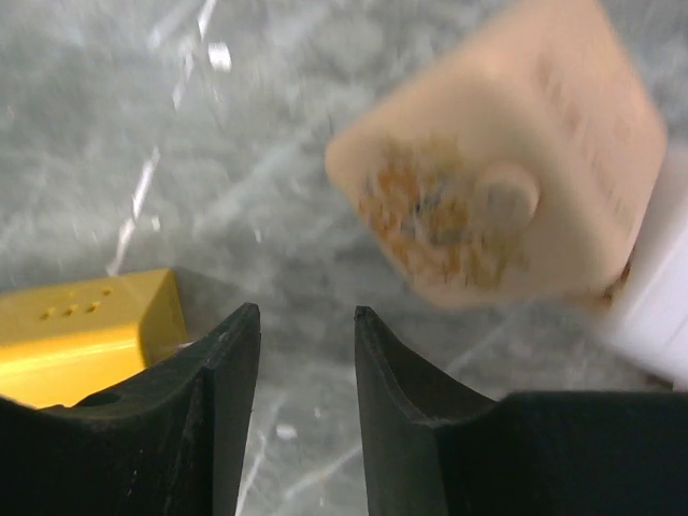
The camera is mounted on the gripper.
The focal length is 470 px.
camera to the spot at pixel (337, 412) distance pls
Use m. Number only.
0.188
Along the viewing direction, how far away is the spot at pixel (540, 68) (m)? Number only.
0.087
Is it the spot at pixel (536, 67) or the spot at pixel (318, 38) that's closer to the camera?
spot at pixel (536, 67)
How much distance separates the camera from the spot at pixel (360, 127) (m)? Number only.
0.106
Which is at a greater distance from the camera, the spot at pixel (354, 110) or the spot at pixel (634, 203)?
spot at pixel (354, 110)
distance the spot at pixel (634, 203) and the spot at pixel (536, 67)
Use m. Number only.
0.037
